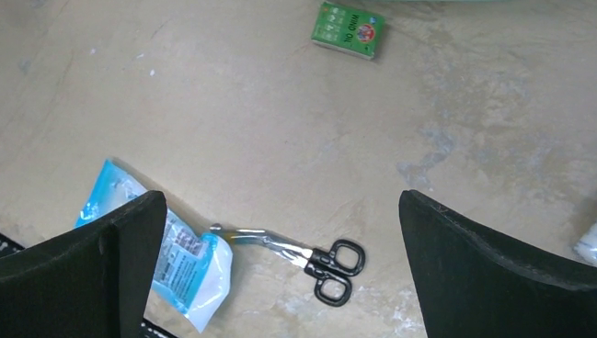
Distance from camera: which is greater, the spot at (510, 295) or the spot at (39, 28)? spot at (39, 28)
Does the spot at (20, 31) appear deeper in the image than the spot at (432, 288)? Yes.
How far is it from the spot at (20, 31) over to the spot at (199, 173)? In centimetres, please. 25.3
